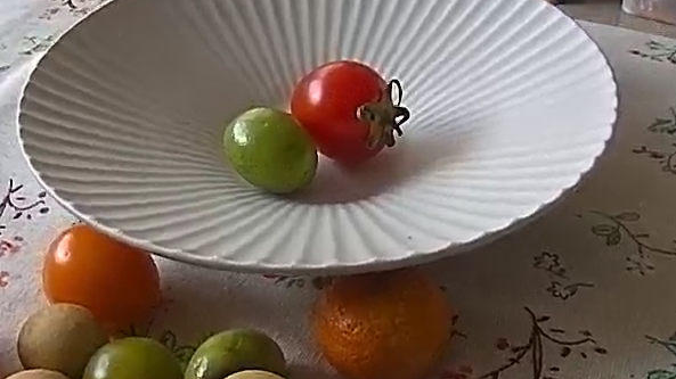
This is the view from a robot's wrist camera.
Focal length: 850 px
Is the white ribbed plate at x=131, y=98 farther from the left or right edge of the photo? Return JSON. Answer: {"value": "right"}
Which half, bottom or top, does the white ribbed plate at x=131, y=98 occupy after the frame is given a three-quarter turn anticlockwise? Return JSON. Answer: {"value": "top"}
